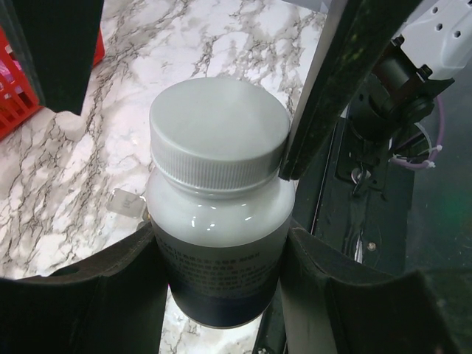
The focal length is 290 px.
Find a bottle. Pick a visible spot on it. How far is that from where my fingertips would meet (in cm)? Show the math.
Where the fingertips would meet: at (225, 217), depth ≈ 14.9 cm
Bottle: at (220, 204), depth ≈ 7.9 cm
Forward = object depth - fingertip depth = 7.9 - 14.9 = -7.0 cm
Right of the fingertips ≈ 0.2 cm
Down from the fingertips ≈ -1.2 cm
Total distance = √(forward² + right² + down²) = √((-7.0)² + 0.2² + (-1.2)²) = 7.1 cm
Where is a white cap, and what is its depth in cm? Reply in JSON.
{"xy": [220, 129], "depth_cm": 7.3}
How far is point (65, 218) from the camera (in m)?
0.349
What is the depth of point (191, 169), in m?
0.070
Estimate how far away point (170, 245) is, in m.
0.090
